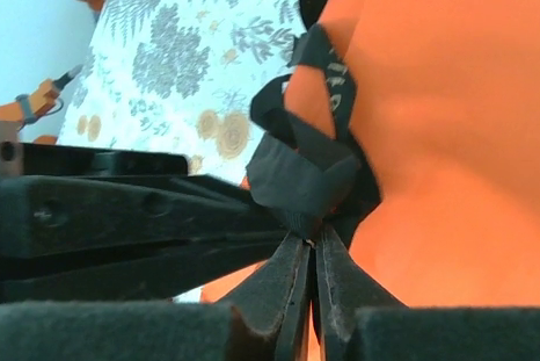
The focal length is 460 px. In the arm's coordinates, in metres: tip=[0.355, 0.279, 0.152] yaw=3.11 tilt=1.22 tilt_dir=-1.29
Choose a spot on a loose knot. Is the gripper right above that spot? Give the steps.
Loose knot: pixel (307, 182)
Spot straight below the gripper: (436, 249)
Error right in the image ≈ -0.004 m
Error up in the image ≈ 0.018 m
Image right, in the arm's axes = (cos(yaw), sin(yaw)) = (cos(3.11), sin(3.11)) = (-1.000, 0.032)
Image up, in the arm's axes = (-sin(yaw), cos(yaw)) = (-0.032, -1.000)
Move = error right × image right + error up × image up = -0.004 × (-1.000, 0.032) + 0.018 × (-0.032, -1.000) = (0.003, -0.018) m
New position = tip + move = (0.355, 0.279) + (0.003, -0.018) = (0.358, 0.261) m
Distance to move = √(0.003² + (-0.018)²) = 0.018 m
Lined up (within 0.02 m)? 0.018 < 0.02, so yes
